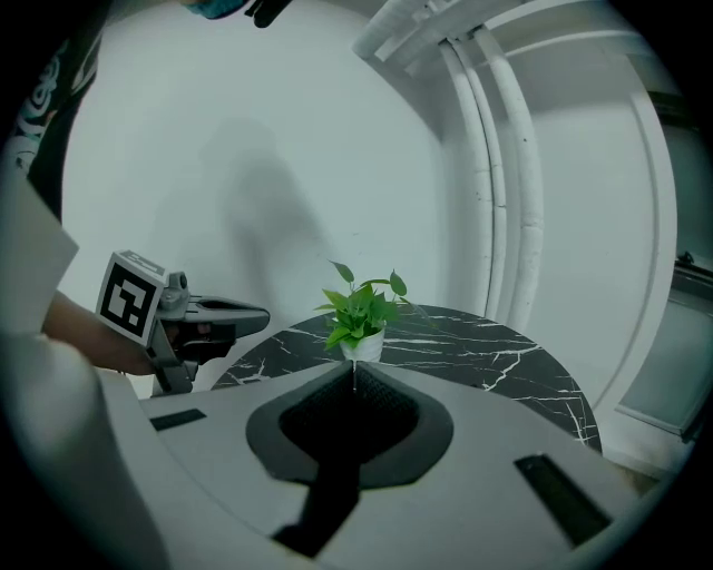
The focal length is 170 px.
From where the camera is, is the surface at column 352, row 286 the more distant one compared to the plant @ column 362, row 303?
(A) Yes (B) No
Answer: A
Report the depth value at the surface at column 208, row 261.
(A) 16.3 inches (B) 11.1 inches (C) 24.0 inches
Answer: A
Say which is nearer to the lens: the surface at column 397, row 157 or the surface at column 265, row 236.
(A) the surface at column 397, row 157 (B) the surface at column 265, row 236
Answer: B
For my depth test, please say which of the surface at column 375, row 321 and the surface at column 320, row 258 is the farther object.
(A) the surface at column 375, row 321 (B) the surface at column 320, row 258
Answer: B
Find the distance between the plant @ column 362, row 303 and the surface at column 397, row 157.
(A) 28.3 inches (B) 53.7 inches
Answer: A
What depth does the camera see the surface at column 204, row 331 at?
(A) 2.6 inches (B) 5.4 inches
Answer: B
